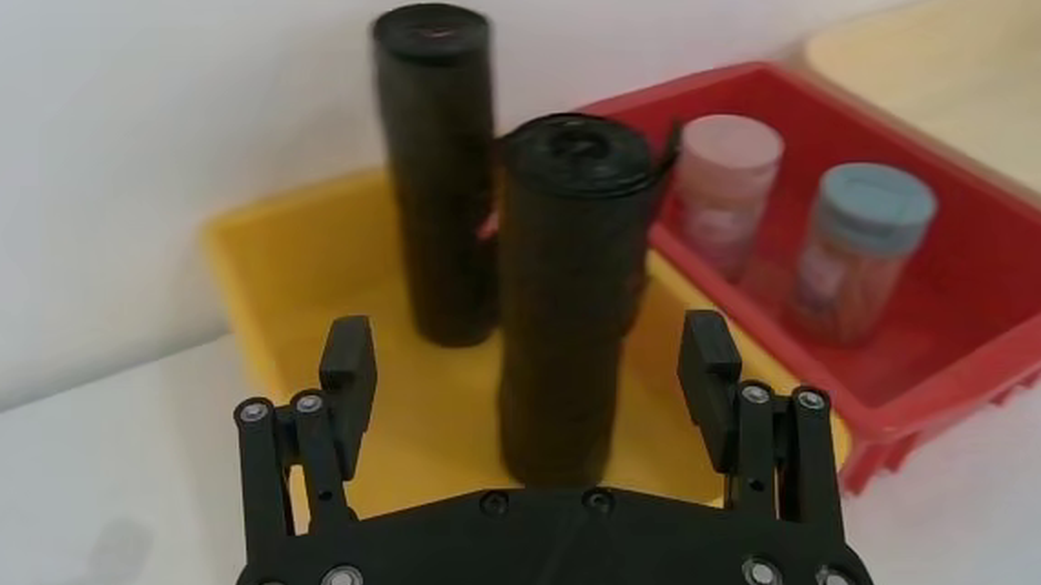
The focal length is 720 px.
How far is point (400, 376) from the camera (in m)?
0.362
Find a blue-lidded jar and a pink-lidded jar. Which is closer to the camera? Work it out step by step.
Blue-lidded jar: pixel (876, 210), depth ≈ 32.8 cm
Pink-lidded jar: pixel (730, 155), depth ≈ 36.6 cm
Comparison: 32.8 < 36.6
Answer: blue-lidded jar
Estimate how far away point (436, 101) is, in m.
0.269
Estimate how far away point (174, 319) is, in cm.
36.9
